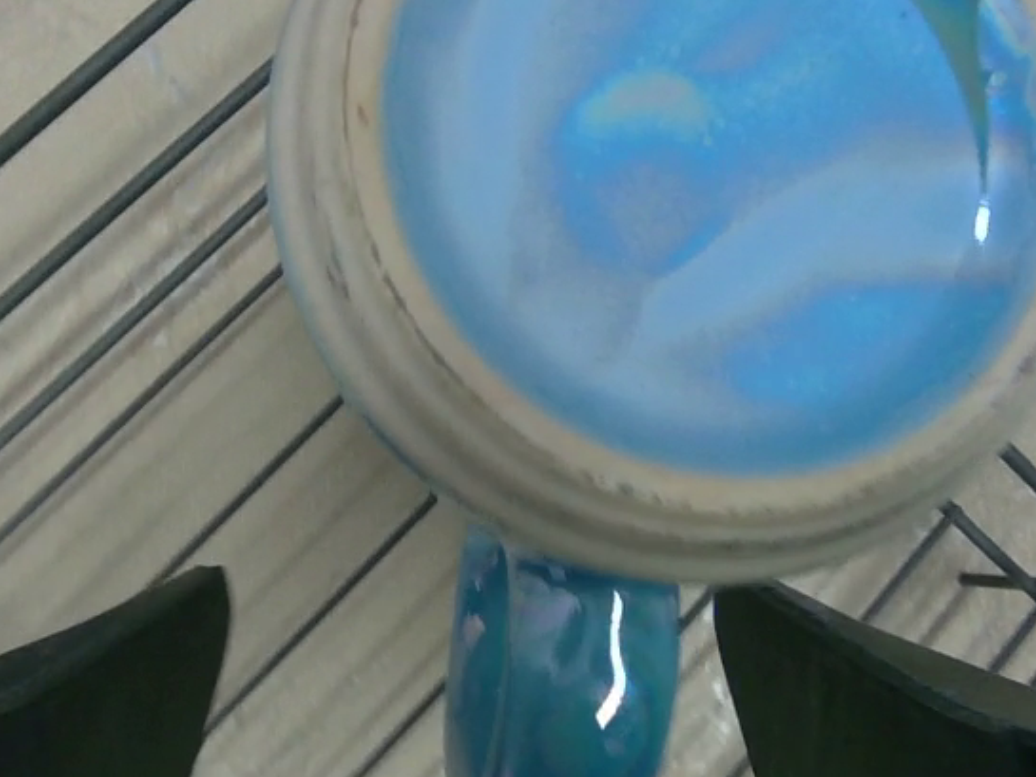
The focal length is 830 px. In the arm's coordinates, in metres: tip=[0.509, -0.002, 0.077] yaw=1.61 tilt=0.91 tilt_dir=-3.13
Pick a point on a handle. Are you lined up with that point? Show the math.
Handle: pixel (565, 633)
Going straight down, the gripper lands at: (461, 571)
Error right in the image ~ 0.009 m
Error up in the image ~ -0.001 m
Image right, in the arm's axes = (cos(yaw), sin(yaw)) = (cos(1.61), sin(1.61)) = (-0.039, 0.999)
Image up, in the arm's axes = (-sin(yaw), cos(yaw)) = (-0.999, -0.039)
Move = error right * image right + error up * image up = 0.009 * (-0.039, 0.999) + (-0.001) * (-0.999, -0.039) = (0.001, 0.009) m
New position = tip + move = (0.509, -0.002) + (0.001, 0.009) = (0.510, 0.007) m
Length of the move = sqrt(0.001**2 + 0.009**2) = 0.009 m
Lined up (within 0.02 m)? 0.009 < 0.02, so yes
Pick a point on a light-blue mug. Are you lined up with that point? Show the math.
Light-blue mug: pixel (683, 152)
Going straight down, the gripper lands at: (461, 571)
Error right in the image ~ 0.019 m
Error up in the image ~ 0.045 m
Image right, in the arm's axes = (cos(yaw), sin(yaw)) = (cos(1.61), sin(1.61)) = (-0.039, 0.999)
Image up, in the arm's axes = (-sin(yaw), cos(yaw)) = (-0.999, -0.039)
Move = error right * image right + error up * image up = 0.019 * (-0.039, 0.999) + 0.045 * (-0.999, -0.039) = (-0.046, 0.017) m
New position = tip + move = (0.509, -0.002) + (-0.046, 0.017) = (0.463, 0.015) m
Length of the move = sqrt((-0.046)**2 + 0.017**2) = 0.049 m
Lined up (within 0.02 m)? 0.049 >= 0.02, so no
